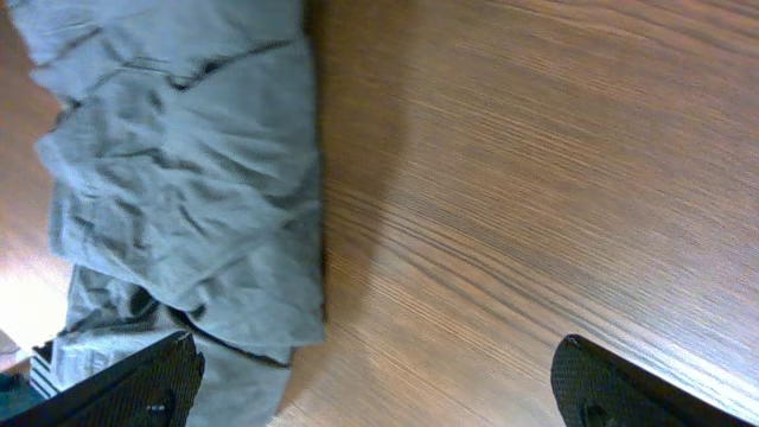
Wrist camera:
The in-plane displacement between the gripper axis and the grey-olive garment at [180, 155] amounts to 12.6 centimetres left and 0.2 centimetres up.
